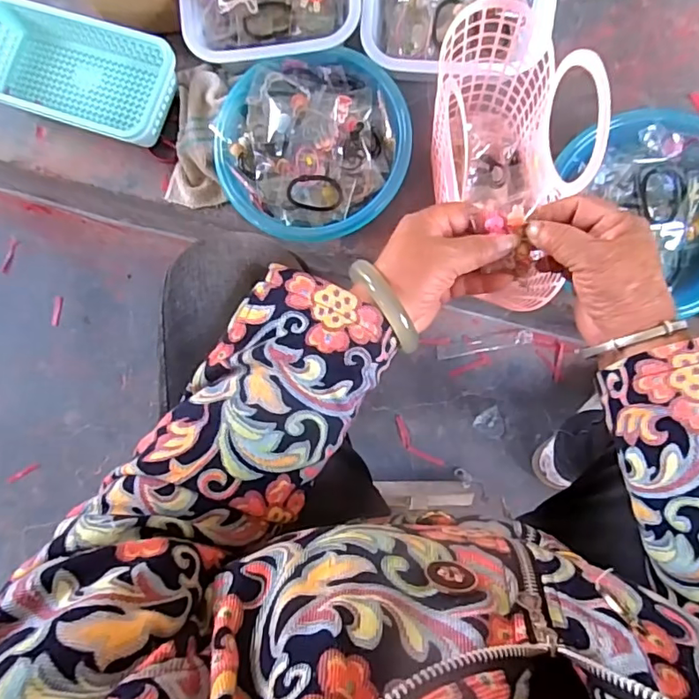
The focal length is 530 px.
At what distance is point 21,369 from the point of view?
890 millimetres

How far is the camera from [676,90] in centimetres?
66.5

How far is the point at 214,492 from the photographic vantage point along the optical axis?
0.303m

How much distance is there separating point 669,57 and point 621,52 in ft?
0.189

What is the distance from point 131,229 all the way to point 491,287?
2.306 feet

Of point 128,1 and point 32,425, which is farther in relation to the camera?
point 32,425

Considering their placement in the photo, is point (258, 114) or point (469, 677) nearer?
point (469, 677)

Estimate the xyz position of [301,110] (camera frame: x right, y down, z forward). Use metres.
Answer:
(-0.055, -0.267, 0.605)

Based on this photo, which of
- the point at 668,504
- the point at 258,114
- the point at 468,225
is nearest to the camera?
the point at 668,504

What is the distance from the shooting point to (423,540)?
269 mm

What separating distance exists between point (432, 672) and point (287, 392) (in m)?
0.198

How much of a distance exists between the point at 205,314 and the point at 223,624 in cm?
21.5

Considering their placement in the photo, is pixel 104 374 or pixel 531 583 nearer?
pixel 531 583

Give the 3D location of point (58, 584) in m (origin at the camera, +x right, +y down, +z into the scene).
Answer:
(-0.135, 0.109, 0.235)

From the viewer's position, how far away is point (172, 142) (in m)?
0.689

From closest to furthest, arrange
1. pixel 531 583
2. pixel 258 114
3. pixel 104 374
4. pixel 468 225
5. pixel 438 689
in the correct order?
pixel 438 689 < pixel 531 583 < pixel 468 225 < pixel 258 114 < pixel 104 374

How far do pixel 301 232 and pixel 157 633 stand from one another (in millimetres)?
472

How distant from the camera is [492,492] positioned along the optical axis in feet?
2.657

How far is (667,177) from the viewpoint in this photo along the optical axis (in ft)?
2.031

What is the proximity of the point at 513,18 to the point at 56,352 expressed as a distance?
0.819 meters

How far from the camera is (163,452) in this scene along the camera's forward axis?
1.019 ft

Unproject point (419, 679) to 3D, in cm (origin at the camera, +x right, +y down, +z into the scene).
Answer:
(2.1, 9.9, 15.4)

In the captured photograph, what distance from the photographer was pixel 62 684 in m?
0.184
